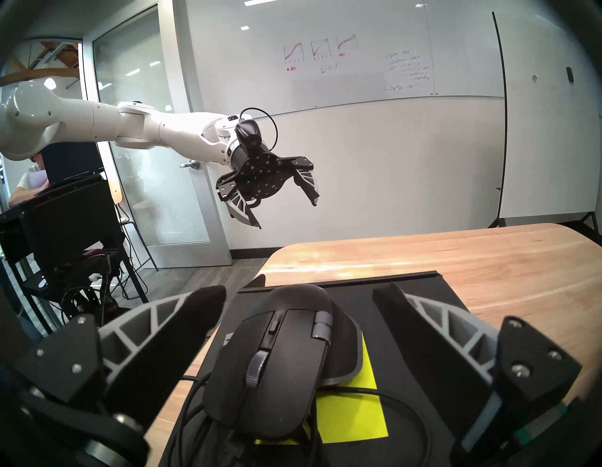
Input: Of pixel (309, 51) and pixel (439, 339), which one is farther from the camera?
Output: pixel (309, 51)
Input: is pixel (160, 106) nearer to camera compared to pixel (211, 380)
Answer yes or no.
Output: no
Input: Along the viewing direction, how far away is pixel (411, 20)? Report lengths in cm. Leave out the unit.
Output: 133.8
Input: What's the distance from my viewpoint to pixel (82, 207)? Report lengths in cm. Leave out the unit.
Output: 94.3
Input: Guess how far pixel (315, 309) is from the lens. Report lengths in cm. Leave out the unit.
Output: 13.1
